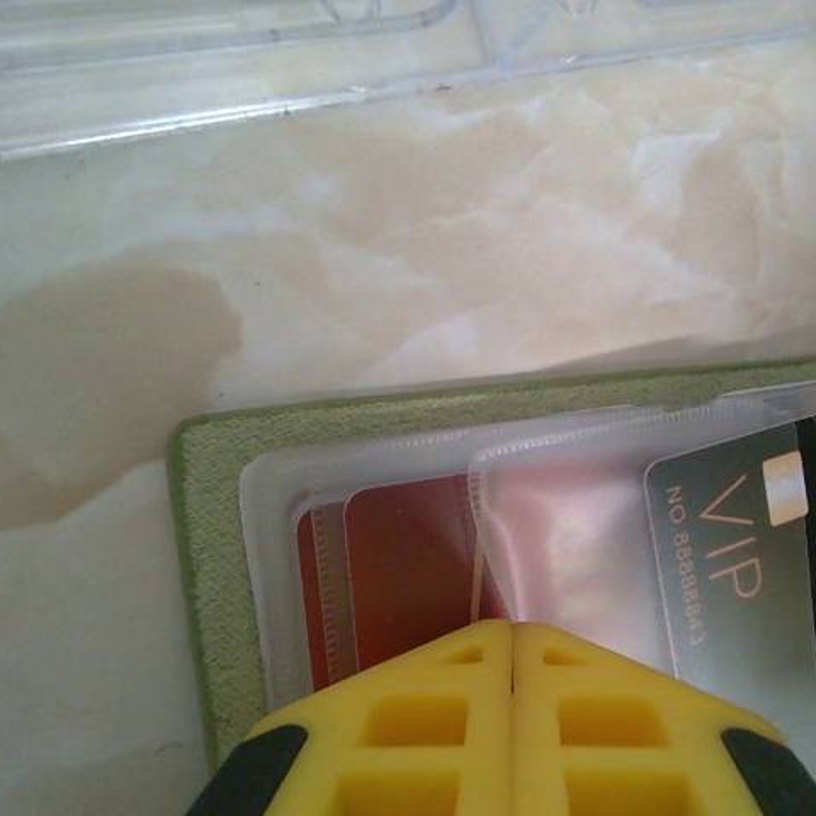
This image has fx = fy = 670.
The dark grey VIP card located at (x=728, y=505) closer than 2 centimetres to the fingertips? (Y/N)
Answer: N
